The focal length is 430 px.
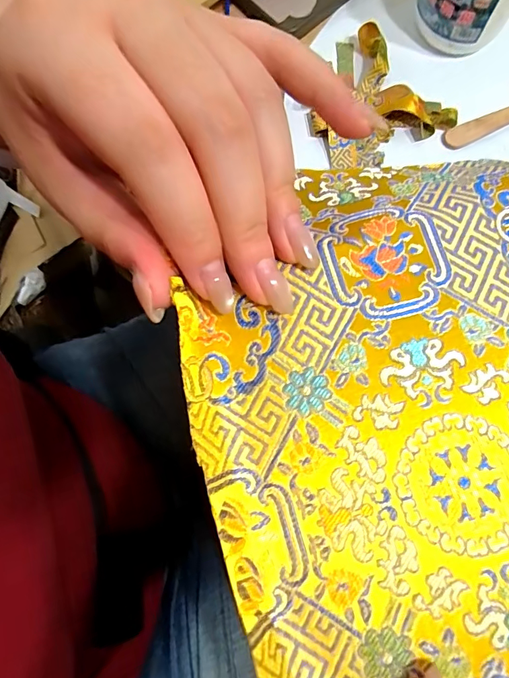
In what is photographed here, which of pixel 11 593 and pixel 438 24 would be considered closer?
pixel 11 593

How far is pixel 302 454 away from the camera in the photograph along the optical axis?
13.6 centimetres

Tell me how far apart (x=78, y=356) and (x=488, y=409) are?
455mm

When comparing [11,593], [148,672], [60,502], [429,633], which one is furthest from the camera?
[148,672]

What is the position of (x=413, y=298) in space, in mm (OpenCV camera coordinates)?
(55, -14, 144)

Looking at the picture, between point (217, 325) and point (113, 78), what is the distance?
2.96 inches

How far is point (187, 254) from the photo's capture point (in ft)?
0.417

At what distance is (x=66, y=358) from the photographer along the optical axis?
498 mm

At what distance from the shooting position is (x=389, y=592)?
127 mm

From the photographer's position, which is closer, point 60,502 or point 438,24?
point 60,502

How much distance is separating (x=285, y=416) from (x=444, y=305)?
0.066 m

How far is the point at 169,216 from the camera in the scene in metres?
0.121

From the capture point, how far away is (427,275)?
0.145 meters

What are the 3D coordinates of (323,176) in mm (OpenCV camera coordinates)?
(29, -68, 175)

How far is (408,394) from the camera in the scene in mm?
138

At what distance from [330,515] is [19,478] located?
183 millimetres

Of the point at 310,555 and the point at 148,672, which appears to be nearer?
the point at 310,555

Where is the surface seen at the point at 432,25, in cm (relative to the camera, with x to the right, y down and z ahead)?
(15.1, -26.6, 34.7)

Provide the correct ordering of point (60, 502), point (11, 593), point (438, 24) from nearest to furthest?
point (11, 593) → point (60, 502) → point (438, 24)

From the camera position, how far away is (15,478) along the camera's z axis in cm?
23.3

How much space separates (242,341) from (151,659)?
38.2 centimetres

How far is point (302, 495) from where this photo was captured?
0.133 meters
